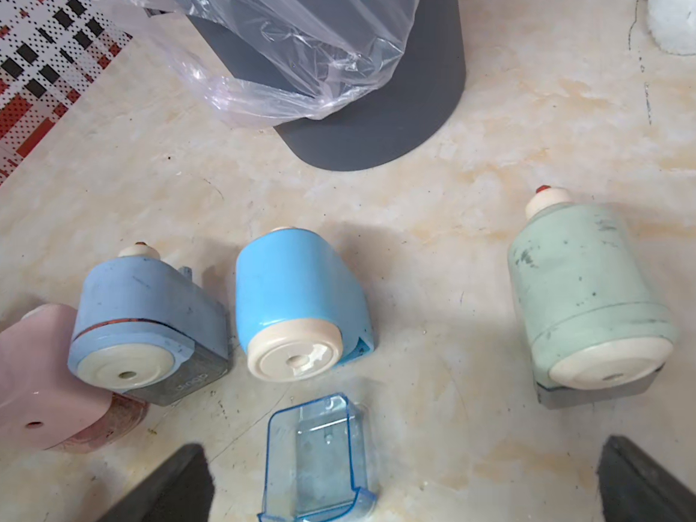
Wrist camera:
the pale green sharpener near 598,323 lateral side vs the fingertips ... right
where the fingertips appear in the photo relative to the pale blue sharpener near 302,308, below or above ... below
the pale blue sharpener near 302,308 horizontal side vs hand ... left
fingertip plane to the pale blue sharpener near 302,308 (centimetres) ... 10.8
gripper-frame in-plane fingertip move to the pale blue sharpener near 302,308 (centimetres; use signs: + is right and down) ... -5.2, 3.2
